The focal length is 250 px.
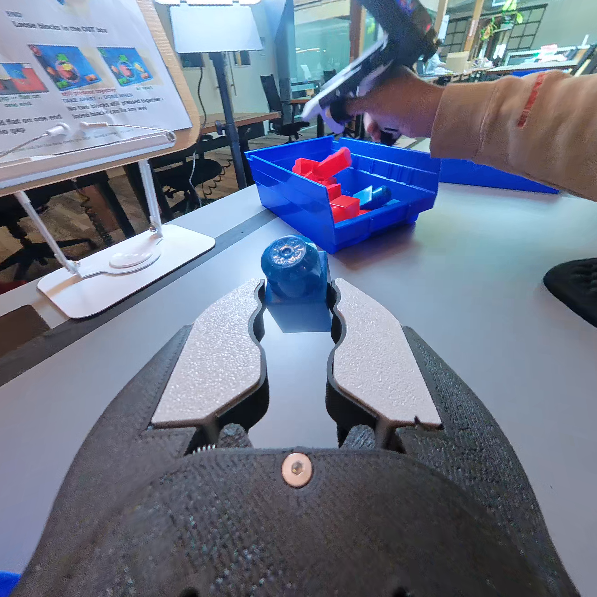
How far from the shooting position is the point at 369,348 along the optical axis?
0.276ft

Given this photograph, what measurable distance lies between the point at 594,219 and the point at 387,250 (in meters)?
0.351

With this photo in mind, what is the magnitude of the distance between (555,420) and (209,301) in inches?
13.51

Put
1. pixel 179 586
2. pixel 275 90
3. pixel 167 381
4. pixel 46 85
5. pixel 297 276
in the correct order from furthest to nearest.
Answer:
pixel 275 90 → pixel 46 85 → pixel 297 276 → pixel 167 381 → pixel 179 586

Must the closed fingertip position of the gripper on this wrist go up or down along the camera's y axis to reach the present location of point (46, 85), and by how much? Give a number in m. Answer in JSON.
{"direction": "up", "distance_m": 0.205}

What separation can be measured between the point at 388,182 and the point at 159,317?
0.441 metres

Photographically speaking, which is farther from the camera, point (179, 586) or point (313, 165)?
point (313, 165)

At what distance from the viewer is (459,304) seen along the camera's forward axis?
0.284m

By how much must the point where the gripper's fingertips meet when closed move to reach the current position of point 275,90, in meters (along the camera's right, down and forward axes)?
(-0.312, -2.756, 3.193)

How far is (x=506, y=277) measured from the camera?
31.2 cm

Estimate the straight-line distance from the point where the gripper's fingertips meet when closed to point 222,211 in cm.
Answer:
46.4

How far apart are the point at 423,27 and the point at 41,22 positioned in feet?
1.267

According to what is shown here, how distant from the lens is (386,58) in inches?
11.49

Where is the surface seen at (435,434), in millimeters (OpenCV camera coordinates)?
(33, 33, 60)

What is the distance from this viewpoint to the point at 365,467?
0.165 feet

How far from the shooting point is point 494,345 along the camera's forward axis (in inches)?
9.41

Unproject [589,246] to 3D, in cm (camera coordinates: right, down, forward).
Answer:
(40.5, -7.2, 34.9)

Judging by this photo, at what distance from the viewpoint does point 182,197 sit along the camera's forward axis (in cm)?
228.0

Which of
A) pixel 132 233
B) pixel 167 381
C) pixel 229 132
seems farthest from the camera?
pixel 132 233

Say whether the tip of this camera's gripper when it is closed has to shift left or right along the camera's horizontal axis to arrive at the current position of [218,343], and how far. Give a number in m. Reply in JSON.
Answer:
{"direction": "left", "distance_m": 0.027}

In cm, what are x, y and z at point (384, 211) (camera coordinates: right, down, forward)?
(12.4, -12.5, 36.0)

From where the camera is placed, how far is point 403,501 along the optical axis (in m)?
0.046

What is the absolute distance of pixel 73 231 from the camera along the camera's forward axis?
2347 millimetres

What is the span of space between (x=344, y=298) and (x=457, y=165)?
636 mm

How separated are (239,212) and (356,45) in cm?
560.6

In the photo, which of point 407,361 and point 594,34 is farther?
point 594,34

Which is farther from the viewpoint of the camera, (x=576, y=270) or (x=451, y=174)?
(x=451, y=174)
